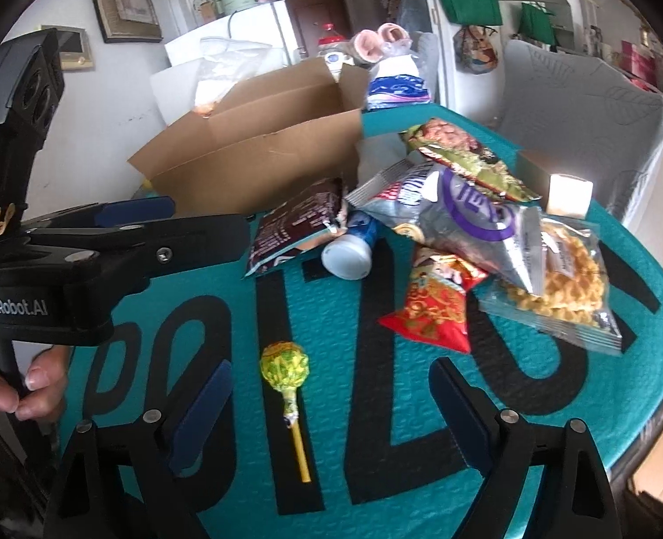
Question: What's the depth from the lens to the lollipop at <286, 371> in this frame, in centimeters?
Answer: 12.7 centimeters

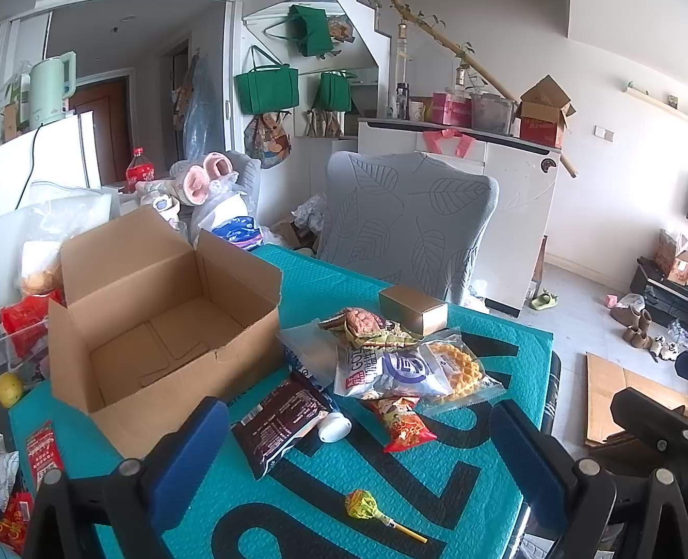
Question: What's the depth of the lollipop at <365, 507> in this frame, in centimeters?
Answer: 20.2 centimeters

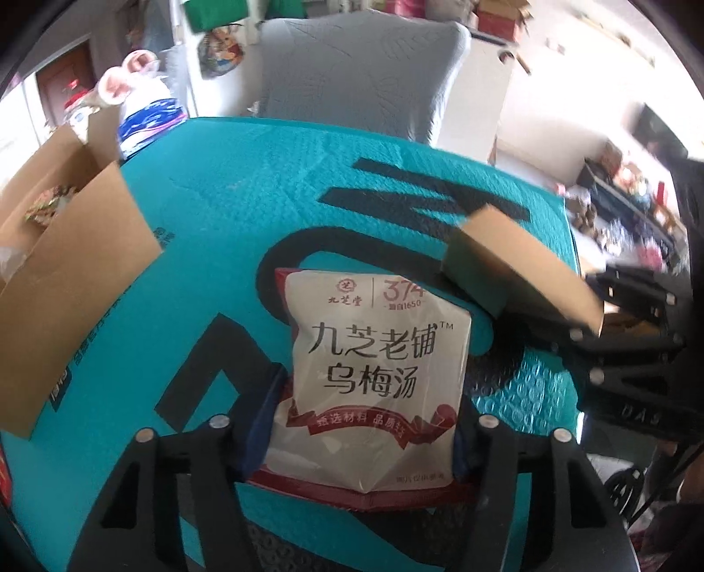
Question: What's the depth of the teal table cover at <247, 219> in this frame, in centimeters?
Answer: 18.8 centimeters

